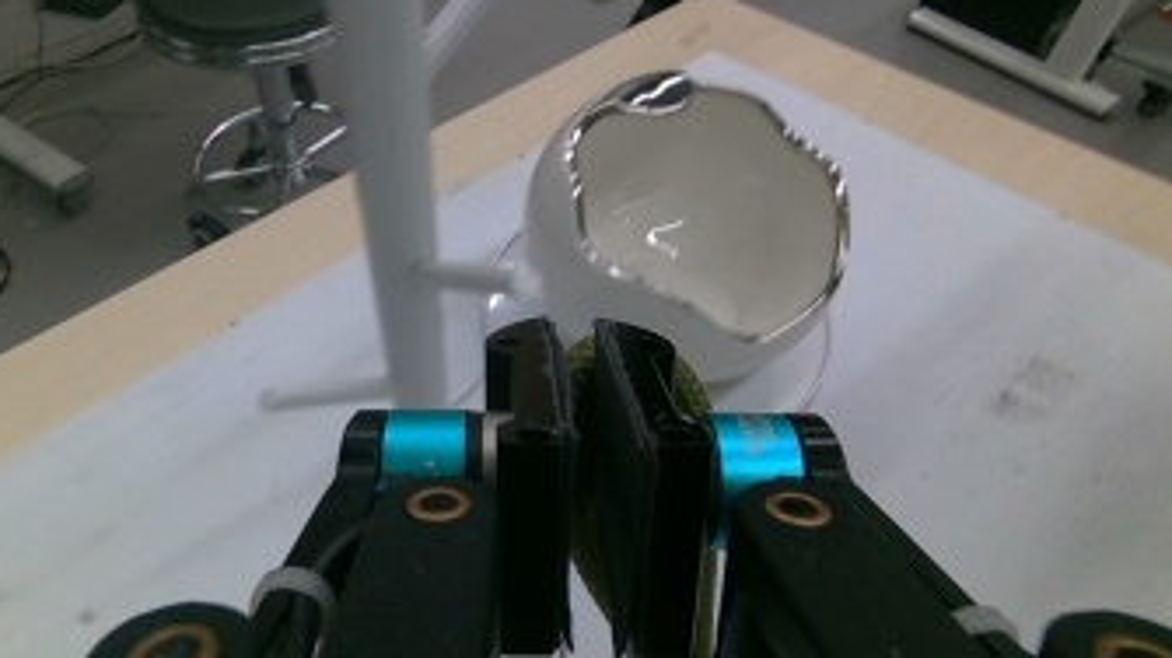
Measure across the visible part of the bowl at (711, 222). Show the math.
Actual size ≈ 13.3 cm
Edges: (532, 174), (842, 273)
Size in the image = √((842 − 532)² + (273 − 174)²) = 325 px
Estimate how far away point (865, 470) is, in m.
0.328
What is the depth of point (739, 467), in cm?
8.1
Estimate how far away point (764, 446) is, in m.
0.082
